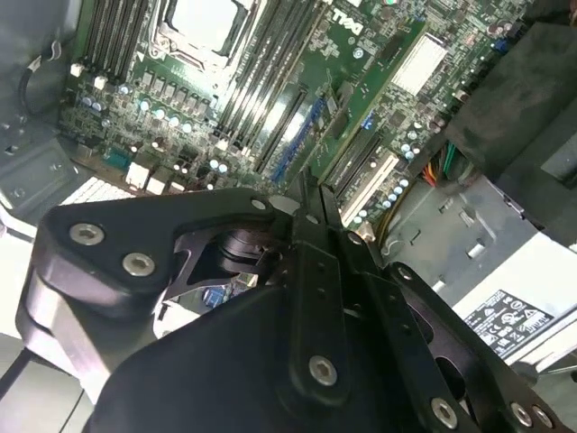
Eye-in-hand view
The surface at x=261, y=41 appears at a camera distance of 28.9 centimeters.
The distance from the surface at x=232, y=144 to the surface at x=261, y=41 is 9.0 centimeters.
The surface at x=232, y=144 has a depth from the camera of 32.2 centimeters.
